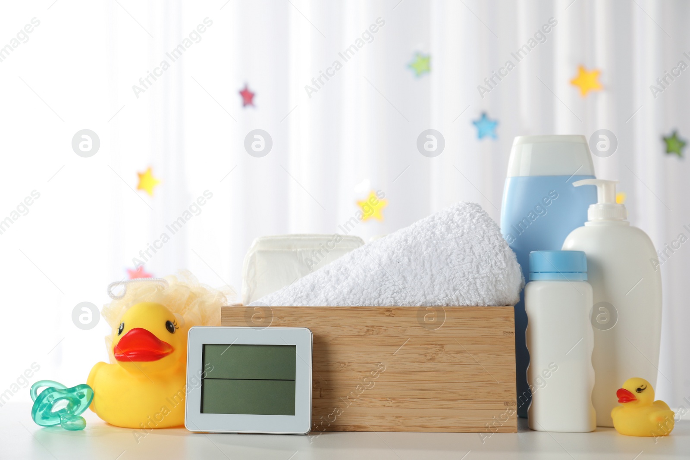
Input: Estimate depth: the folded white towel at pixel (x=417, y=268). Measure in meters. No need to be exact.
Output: 0.59 m
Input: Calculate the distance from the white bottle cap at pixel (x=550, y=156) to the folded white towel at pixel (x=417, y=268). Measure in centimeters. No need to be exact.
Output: 17 cm
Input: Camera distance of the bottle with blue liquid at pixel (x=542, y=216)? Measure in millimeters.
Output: 652 mm
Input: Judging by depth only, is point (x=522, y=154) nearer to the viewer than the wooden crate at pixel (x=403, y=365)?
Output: no
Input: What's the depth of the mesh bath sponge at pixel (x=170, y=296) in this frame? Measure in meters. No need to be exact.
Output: 0.64 m
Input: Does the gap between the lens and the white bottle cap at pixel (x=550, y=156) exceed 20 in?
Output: yes
